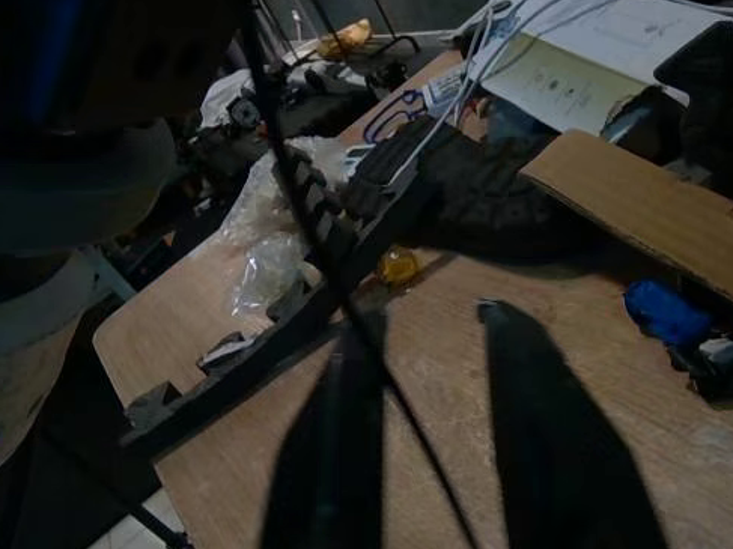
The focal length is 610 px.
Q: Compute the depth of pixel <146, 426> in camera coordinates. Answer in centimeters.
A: Pixel <146, 426> is at a depth of 38.8 cm.
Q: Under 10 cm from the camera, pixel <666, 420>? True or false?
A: false
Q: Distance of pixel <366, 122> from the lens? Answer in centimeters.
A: The camera sees pixel <366, 122> at a depth of 65.0 cm.
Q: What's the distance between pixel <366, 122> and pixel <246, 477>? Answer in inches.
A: Pixel <246, 477> lies at a distance from pixel <366, 122> of about 16.5 in.
